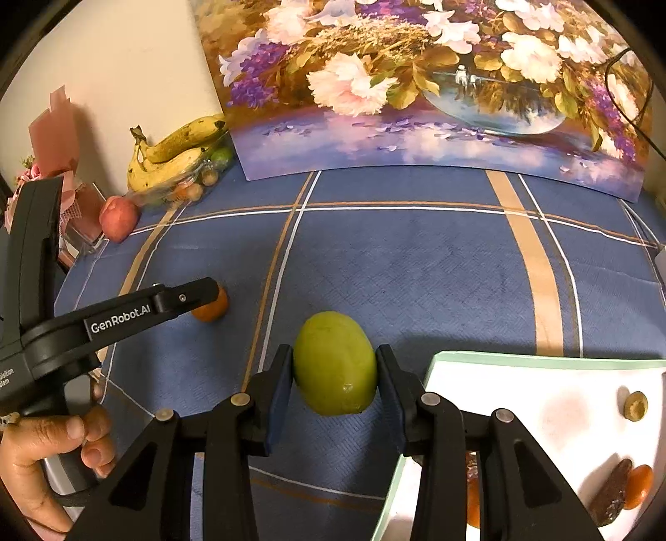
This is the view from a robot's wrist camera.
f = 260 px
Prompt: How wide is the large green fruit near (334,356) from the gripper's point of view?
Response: about 3.4cm

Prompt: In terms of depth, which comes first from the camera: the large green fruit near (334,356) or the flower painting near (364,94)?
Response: the large green fruit

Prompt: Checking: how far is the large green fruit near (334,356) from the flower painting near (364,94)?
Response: about 24.1cm

